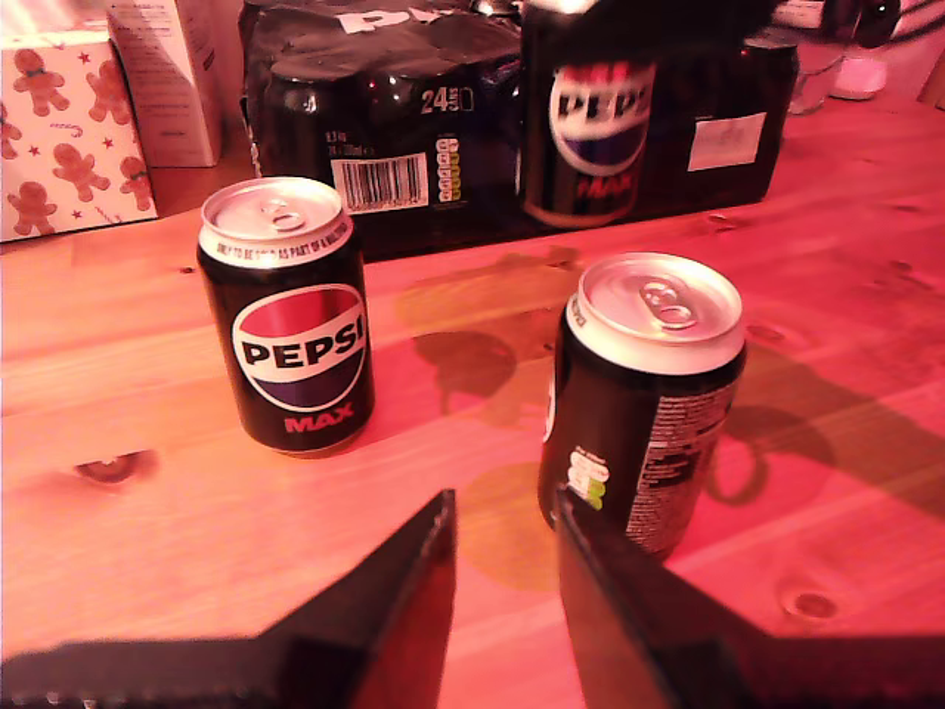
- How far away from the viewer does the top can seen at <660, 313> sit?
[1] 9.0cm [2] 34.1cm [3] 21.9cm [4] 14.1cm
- [3] 21.9cm
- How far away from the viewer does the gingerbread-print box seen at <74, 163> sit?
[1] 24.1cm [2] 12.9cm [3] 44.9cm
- [3] 44.9cm
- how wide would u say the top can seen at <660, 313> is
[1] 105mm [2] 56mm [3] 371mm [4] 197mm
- [2] 56mm
